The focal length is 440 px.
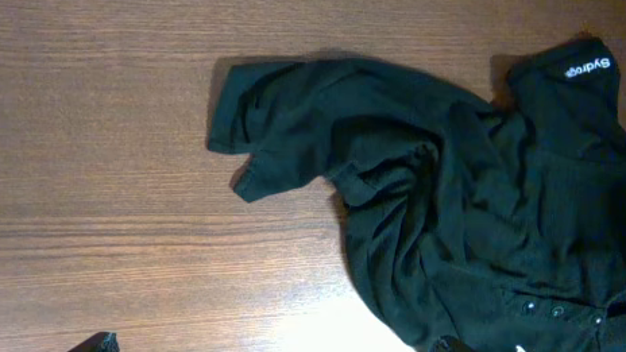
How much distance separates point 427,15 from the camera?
477 mm

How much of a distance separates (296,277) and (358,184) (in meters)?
0.11

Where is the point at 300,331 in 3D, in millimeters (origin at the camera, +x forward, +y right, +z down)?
(425, -13, 153)

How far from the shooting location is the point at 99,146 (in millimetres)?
382

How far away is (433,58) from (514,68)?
0.09 m

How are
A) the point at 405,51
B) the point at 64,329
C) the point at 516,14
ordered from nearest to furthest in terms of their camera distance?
the point at 64,329 < the point at 405,51 < the point at 516,14

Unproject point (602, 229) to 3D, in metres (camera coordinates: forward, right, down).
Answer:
(0.487, 0.305, 0.058)

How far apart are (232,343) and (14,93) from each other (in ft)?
0.99

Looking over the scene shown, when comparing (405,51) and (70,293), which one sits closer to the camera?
(70,293)

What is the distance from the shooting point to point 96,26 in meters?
0.39

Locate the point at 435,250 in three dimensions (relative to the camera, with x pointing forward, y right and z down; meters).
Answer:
(0.449, 0.121, 0.075)

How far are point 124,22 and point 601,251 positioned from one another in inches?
20.96

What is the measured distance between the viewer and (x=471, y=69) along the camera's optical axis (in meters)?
0.49

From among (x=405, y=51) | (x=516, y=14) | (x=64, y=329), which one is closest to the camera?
(x=64, y=329)

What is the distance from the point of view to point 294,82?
411 mm

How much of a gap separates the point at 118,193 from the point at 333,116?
0.21 metres

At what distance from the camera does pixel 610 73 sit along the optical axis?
510 millimetres

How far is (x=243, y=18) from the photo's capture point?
0.42m

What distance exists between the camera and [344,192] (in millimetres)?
417

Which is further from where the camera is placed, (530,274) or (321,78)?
(530,274)

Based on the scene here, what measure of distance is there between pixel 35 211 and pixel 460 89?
0.43 metres

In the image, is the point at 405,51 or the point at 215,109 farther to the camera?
the point at 405,51

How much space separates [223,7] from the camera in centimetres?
41.9
